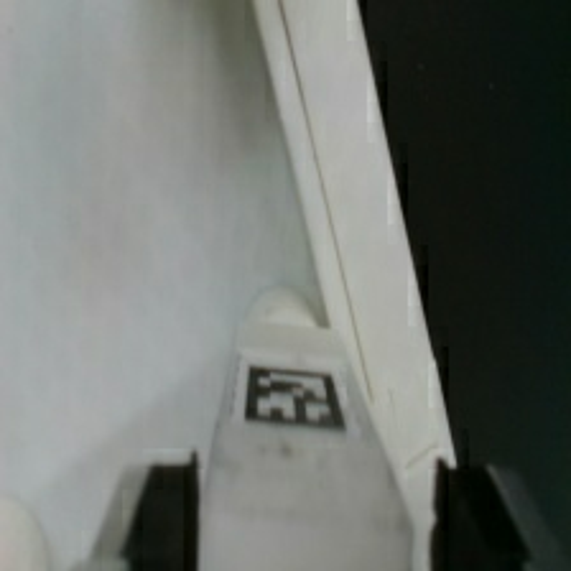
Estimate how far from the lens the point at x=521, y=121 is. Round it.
The point at x=521, y=121 is at a depth of 15 centimetres.

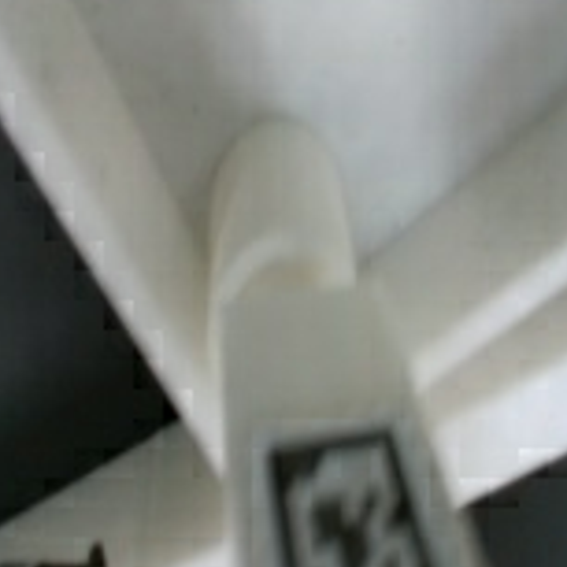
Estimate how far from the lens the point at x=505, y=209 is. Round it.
The point at x=505, y=209 is at a depth of 15 centimetres.

